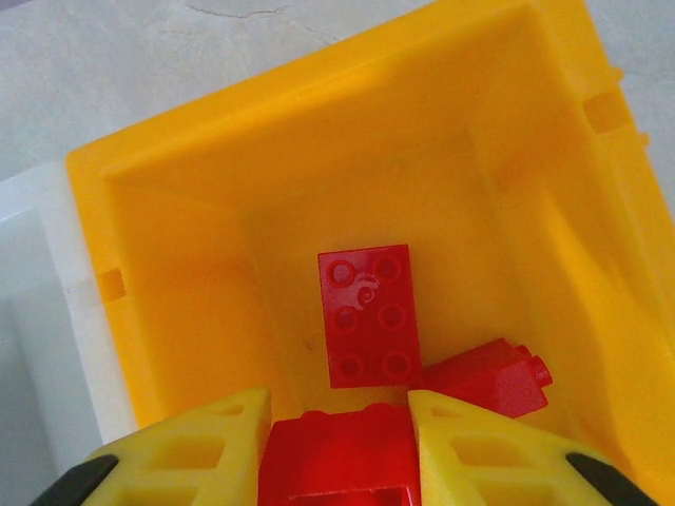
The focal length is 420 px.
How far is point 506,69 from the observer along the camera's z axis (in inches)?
3.96

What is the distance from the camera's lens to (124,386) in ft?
0.322

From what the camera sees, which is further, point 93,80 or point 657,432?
point 93,80

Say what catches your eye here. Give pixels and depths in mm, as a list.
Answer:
- yellow-orange container (170, 265): 109 mm
- red lego (340, 456): 78 mm

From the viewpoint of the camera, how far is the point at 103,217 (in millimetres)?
98

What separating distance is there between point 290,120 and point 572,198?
0.071m

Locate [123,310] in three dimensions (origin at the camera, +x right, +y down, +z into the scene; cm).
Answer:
(-4.9, 1.3, 9.7)

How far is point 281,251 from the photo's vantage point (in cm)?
16.6

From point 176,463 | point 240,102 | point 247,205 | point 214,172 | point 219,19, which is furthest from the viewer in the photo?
point 219,19

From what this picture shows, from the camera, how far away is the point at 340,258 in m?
0.141

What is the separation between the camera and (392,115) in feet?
0.380

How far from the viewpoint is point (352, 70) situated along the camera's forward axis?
3.47 inches

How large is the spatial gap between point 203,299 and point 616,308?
107 millimetres

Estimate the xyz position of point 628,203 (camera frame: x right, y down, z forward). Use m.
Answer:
(0.058, -0.010, 0.081)

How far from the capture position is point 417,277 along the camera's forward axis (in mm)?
158

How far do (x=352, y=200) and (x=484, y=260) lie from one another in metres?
0.055

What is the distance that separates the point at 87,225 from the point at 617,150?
0.383 ft

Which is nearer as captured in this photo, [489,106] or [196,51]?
[489,106]
